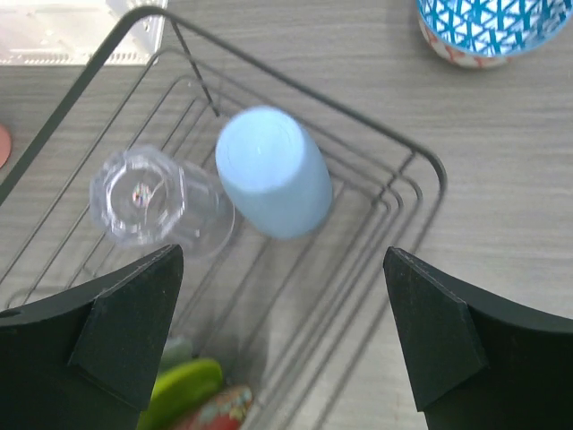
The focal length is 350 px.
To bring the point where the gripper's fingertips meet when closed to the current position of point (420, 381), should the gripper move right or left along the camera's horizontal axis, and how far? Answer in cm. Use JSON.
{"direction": "right", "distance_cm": 4.5}

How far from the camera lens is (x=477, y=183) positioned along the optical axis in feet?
0.990

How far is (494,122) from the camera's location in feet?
1.014

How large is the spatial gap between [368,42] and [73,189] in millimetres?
329

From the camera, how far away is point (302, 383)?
293 mm

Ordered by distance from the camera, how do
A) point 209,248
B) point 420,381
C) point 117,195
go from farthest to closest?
point 209,248, point 117,195, point 420,381

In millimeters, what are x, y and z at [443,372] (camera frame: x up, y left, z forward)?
(-43, -42, 94)

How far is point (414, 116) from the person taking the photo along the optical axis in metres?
0.320

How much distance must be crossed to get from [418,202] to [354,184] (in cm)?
5.8

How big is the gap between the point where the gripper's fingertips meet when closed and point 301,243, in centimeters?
16.4

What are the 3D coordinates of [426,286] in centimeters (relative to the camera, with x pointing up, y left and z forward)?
(-2.2, -4.2, 10.5)

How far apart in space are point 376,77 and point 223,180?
20.8 centimetres

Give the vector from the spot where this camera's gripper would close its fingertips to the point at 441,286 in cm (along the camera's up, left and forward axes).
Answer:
(-0.2, -4.6, -5.1)

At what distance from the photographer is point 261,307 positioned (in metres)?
0.308

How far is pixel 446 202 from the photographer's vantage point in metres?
0.303

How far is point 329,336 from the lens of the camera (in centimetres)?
29.6

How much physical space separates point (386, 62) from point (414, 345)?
292 mm

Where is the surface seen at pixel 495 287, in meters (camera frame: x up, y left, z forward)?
(-0.059, -0.171, 0.285)

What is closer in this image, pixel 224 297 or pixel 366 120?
pixel 366 120

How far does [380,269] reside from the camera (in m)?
0.300

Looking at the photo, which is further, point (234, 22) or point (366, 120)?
point (234, 22)

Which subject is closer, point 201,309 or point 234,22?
point 201,309

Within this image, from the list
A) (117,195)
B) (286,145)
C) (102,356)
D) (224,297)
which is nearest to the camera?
(102,356)

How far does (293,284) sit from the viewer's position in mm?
307

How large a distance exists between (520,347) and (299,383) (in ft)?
0.853

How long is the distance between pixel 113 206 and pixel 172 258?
4.43 inches

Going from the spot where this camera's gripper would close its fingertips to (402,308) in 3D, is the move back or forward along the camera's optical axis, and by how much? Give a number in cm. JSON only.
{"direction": "back", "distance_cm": 2.1}
